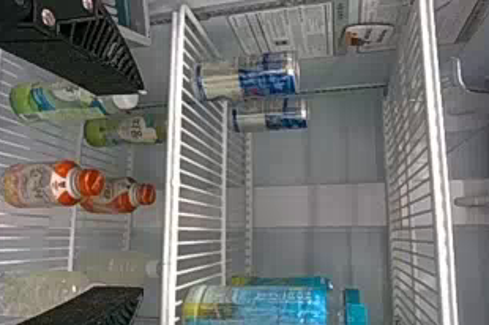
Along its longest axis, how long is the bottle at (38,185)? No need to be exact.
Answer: ~138 mm.
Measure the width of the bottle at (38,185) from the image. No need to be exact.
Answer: ~58 mm.
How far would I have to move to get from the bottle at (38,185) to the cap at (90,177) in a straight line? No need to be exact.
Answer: ~66 mm.
